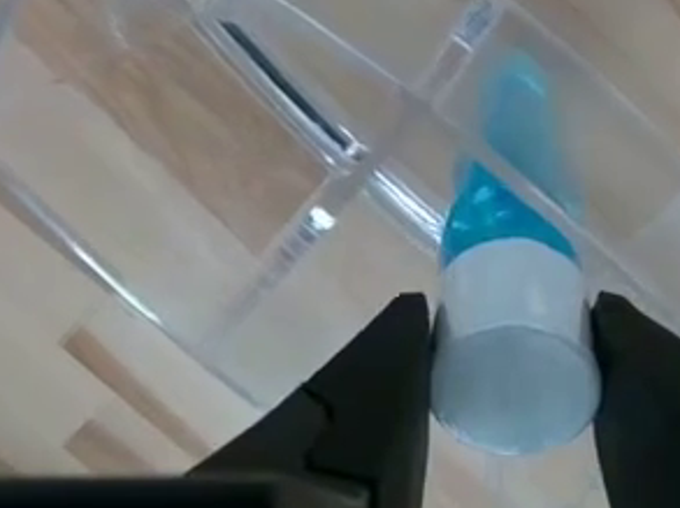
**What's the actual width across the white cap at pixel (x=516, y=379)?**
19 mm

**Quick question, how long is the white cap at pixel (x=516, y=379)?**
28 mm

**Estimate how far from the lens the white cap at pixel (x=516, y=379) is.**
91 mm

